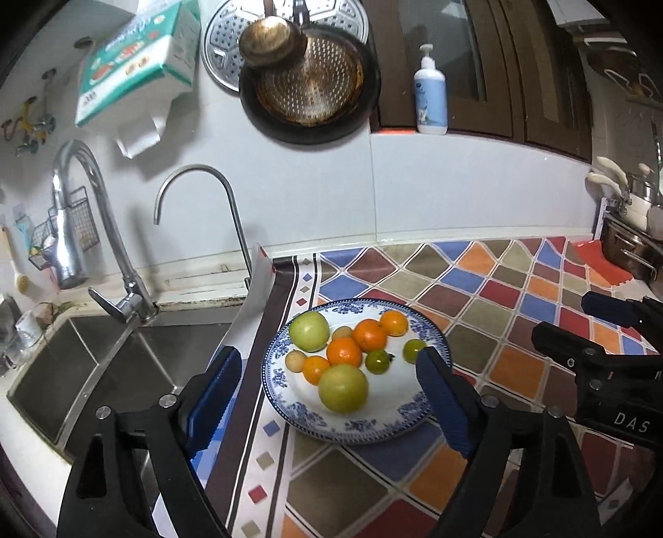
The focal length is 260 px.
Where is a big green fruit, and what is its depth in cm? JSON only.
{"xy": [309, 329], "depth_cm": 28.8}
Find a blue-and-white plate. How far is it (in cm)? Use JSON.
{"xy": [397, 404], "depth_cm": 22.6}
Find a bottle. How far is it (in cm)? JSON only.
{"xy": [429, 79], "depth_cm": 32.3}
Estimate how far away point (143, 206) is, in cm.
42.5
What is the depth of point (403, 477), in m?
0.163
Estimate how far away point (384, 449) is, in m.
0.192
